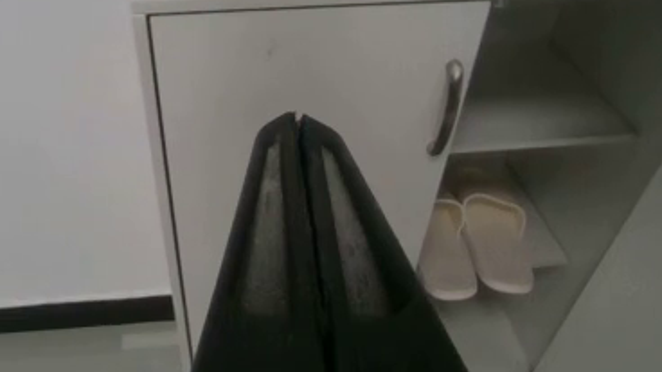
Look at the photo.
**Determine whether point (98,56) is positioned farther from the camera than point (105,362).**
no

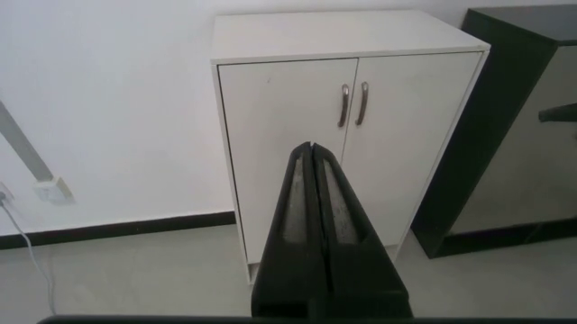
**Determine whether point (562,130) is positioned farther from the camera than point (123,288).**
no

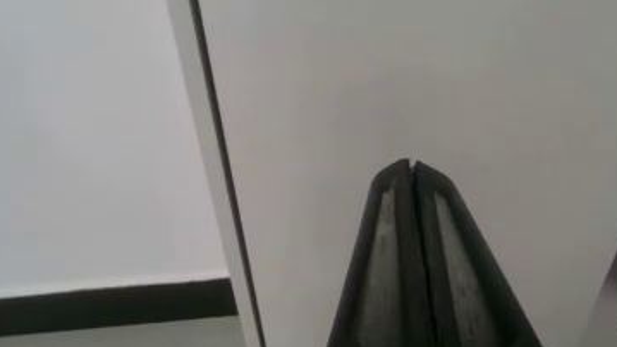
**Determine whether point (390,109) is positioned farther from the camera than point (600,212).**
no

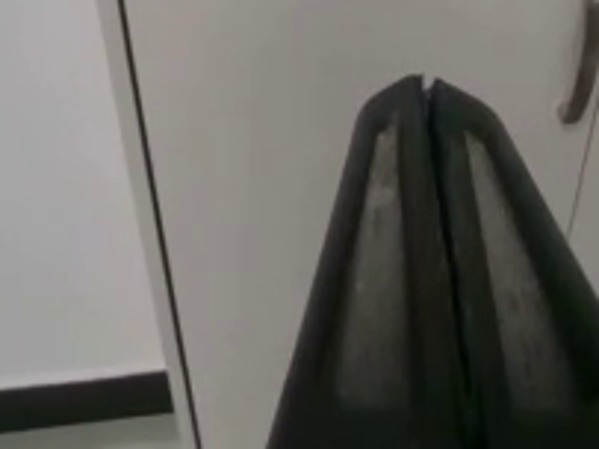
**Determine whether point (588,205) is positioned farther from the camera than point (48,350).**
no

